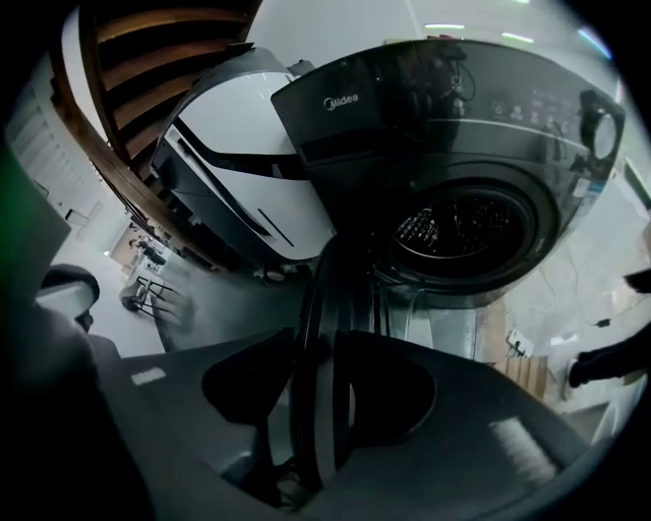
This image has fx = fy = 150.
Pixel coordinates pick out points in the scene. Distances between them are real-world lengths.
Now find how far point (240,186) is from point (212,195).

0.152 m

Now find how far point (237,293) is from point (285,195).

1.135 m

Now find how far point (439,165) is from point (322,128).

0.172 m

Tell me how far into the scene point (212,195) sits, measured from the camera.

0.496 m

how far away is point (240,186) from the camera in this shot

0.462 m

depth of point (237,293)

1.264 m

Range to point (285,195)?

0.502 m

How far away does point (322,128) sit from the point where this was shot?

0.183 m

